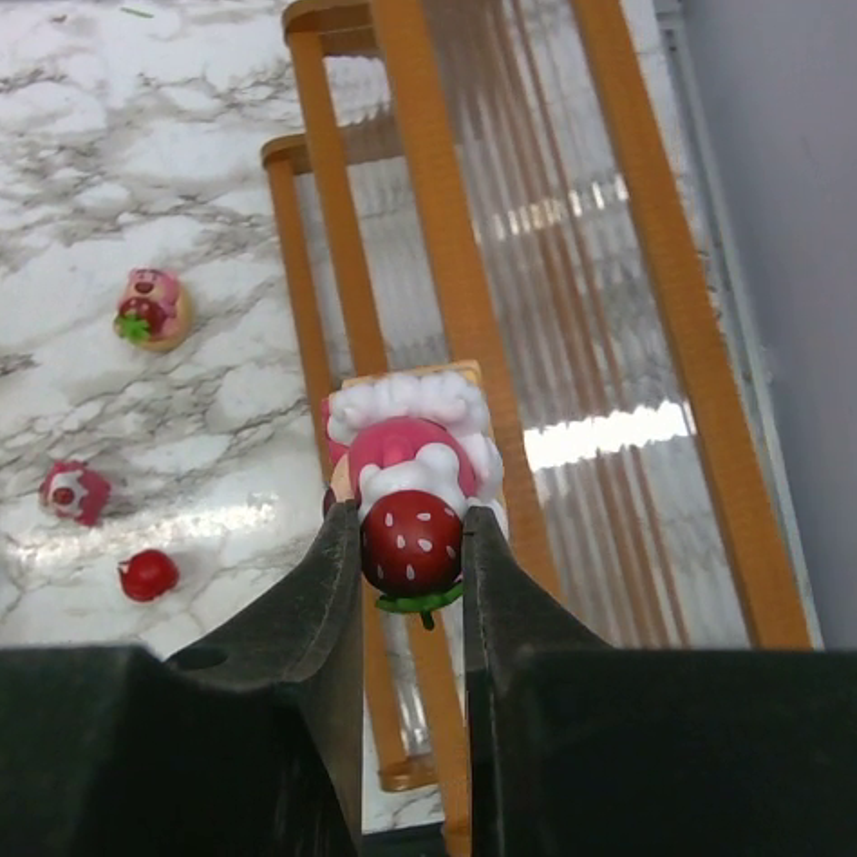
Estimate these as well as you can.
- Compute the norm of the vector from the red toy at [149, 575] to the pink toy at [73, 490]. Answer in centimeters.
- Around 8.4cm.
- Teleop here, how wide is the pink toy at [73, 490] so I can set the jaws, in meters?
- Maybe 0.045m.
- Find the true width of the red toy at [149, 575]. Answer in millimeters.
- Close to 37mm.
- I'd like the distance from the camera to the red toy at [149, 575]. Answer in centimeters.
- 48.3cm, roughly.
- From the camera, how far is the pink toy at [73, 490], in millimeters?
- That's 497mm.
